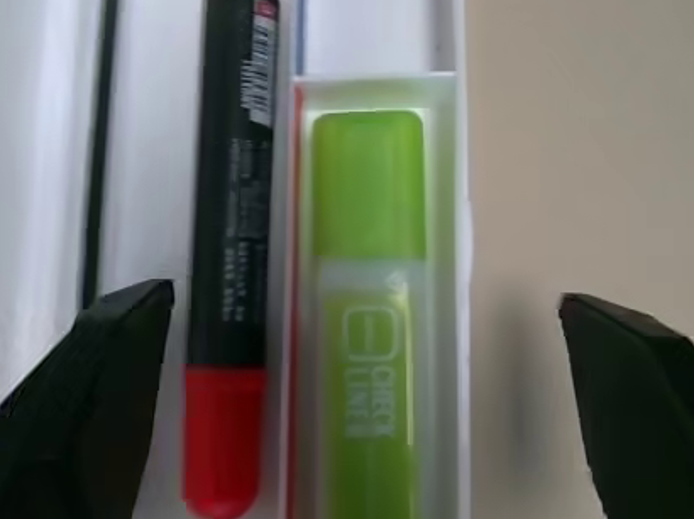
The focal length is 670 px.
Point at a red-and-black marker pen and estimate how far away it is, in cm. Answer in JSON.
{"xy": [225, 342], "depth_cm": 14.0}
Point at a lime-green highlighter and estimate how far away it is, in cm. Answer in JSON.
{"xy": [368, 196], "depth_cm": 14.5}
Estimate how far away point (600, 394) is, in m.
0.10
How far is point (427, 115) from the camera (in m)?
0.15
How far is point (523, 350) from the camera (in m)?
0.15
